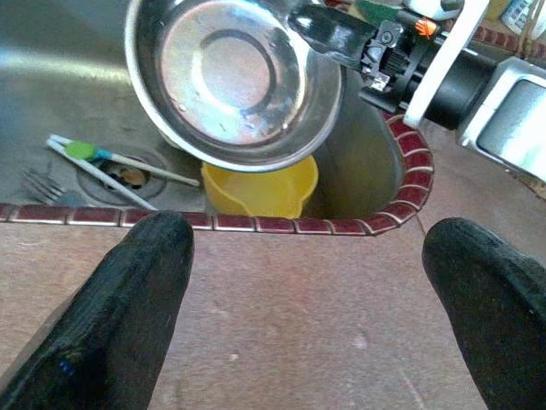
### Not the pixel distance, the real one: how far is the surface at (466,336) from the green-tipped utensil located at (89,155)?
approx. 38 cm

### Checking: how far is the green-tipped utensil located at (89,155) from my camera right now?
approx. 37 cm

### Compute the depth of the surface at (191,253) in camera coordinates.
approx. 10 cm

### Seen from the camera, which is farther off, the surface at (33,255) or the surface at (136,185)?
the surface at (136,185)

### State how much farther from the camera the surface at (243,139) is than the surface at (466,336).
approx. 18 cm

### What's the range from the camera to the surface at (203,258)?
approx. 16 cm

### How far does the camera sit from the surface at (154,45)?
approx. 23 cm

### What's the distance between the surface at (243,139) and the surface at (203,258)?
approx. 12 cm

